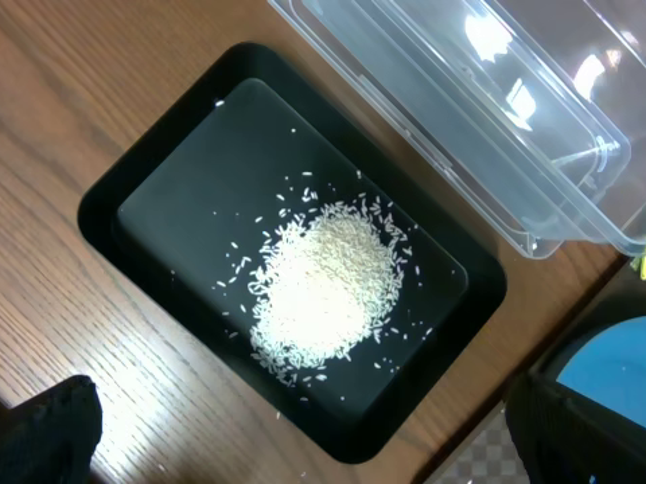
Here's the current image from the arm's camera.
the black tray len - 29 cm
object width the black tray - 20 cm
